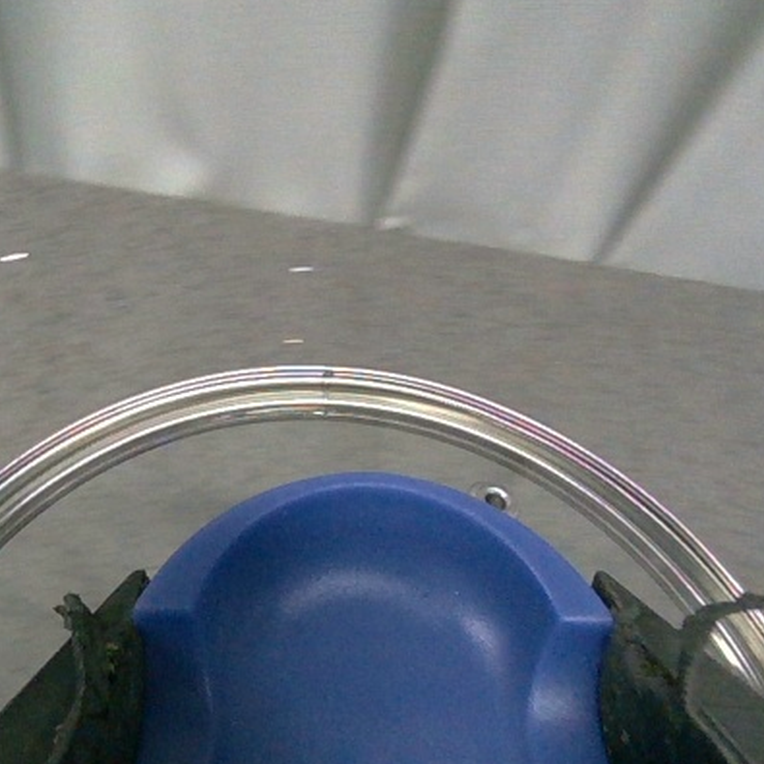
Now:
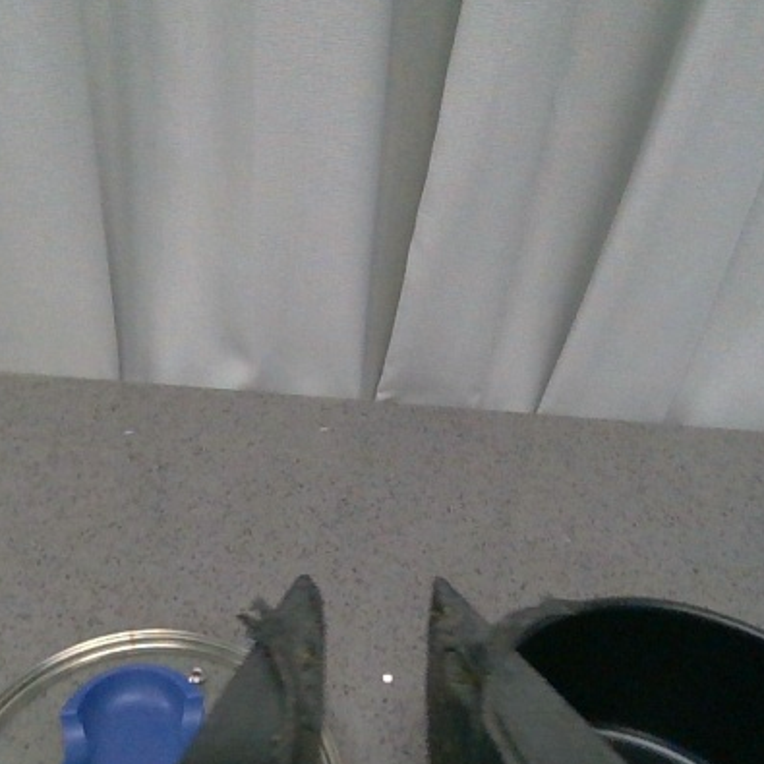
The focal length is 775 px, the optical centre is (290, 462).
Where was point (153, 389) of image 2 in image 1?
[60, 189]
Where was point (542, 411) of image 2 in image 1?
[611, 262]
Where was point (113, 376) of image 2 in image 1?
[1, 162]
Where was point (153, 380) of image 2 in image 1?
[62, 172]
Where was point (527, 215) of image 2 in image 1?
out of view
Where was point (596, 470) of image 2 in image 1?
[680, 361]
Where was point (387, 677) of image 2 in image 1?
hidden
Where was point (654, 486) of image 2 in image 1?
[757, 391]
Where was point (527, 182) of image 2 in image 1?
out of view
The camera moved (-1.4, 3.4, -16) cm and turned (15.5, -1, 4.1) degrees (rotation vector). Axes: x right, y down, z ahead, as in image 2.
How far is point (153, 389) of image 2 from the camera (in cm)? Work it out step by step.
Same point in image 1: (60, 189)
Lens distortion: small
Without the rotation = (60, 189) rotated by (-15.5, 1, -4.1) degrees = (76, 425)
Parallax in x = 76 - 153 = -77 px
Pixels from centre = 76 - 290 = -214 px
Depth = (focal length * move right - pixels from centre * move ahead) / parallax = (775 * (-1.4) - (-214) * (-16)) / (-77) = (-1085 - 3424) / (-77) = -4509 / (-77) = 58.6 cm
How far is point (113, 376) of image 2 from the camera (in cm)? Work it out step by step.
Same point in image 1: (1, 162)
Lens distortion: small
Without the rotation = (1, 162) rotated by (-15.5, 1, -4.1) degrees = (21, 405)
Parallax in x = 21 - 113 = -92 px
Pixels from centre = 21 - 290 = -269 px
Depth = (focal length * move right - pixels from centre * move ahead) / parallax = (775 * (-1.4) - (-269) * (-16)) / (-92) = (-1085 - 4304) / (-92) = -5389 / (-92) = 58.6 cm
